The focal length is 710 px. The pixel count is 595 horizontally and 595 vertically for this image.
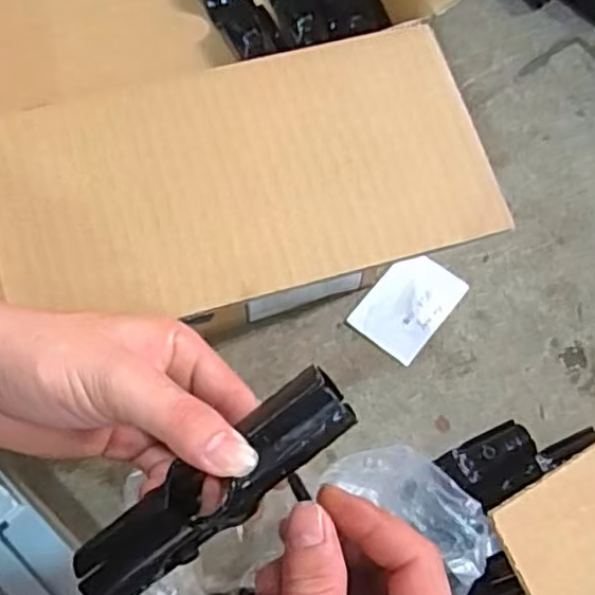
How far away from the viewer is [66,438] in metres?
0.317

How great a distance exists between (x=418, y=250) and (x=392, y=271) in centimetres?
28.6

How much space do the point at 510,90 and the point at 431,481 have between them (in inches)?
18.75

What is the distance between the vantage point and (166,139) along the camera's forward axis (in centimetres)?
37.9

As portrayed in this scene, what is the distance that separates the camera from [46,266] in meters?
0.351

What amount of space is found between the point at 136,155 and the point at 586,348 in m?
0.430

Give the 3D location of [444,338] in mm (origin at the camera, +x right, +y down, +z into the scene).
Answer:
(129, 36, 621)

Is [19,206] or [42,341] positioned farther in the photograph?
[19,206]

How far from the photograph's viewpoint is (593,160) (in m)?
0.697

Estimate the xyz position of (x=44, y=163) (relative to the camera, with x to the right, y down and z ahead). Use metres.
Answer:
(-0.126, -0.066, 0.370)

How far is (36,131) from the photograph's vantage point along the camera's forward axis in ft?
1.243

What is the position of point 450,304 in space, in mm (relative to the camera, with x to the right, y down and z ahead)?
(138, 7, 635)

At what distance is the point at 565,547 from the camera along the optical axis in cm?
36.8

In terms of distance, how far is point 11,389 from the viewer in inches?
10.95

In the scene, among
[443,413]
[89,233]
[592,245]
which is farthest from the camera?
[592,245]

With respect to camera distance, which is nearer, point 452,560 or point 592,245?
point 452,560

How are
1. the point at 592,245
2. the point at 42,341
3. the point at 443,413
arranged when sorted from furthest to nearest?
1. the point at 592,245
2. the point at 443,413
3. the point at 42,341

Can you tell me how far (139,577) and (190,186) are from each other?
18.8 centimetres

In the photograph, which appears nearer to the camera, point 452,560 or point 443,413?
point 452,560

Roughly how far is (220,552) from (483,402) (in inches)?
9.78

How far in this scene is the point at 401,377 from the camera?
60.6cm

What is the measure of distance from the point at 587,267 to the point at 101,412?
1.672ft

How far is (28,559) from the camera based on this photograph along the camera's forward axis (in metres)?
0.408
